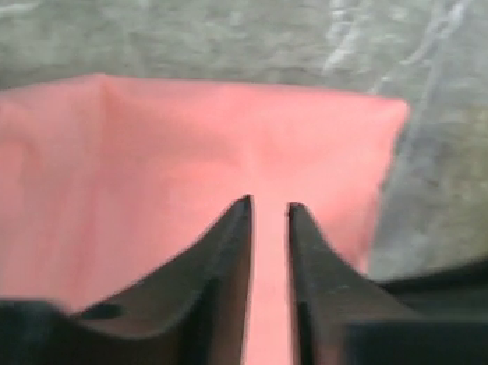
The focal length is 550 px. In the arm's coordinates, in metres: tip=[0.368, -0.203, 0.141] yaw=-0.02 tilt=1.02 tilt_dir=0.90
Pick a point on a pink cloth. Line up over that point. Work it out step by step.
Pink cloth: pixel (89, 179)
Going straight down, the gripper lands at: (93, 162)
Offset right in the image ≈ -0.001 m
Offset up in the image ≈ -0.007 m
Image right, in the arm's axes = (cos(yaw), sin(yaw)) = (cos(-0.02), sin(-0.02)) = (1.000, -0.020)
Image up, in the arm's axes = (-sin(yaw), cos(yaw)) = (0.020, 1.000)
Move = offset right · image right + offset up · image up = -0.001 · (1.000, -0.020) + (-0.007) · (0.020, 1.000) = (-0.001, -0.007) m
New position = tip + move = (0.368, -0.203) + (-0.001, -0.007) = (0.367, -0.210) m
Length of the move = √((-0.001)² + (-0.007)²) = 0.007 m
Lined up already (within 0.02 m)? 0.007 < 0.02, so yes
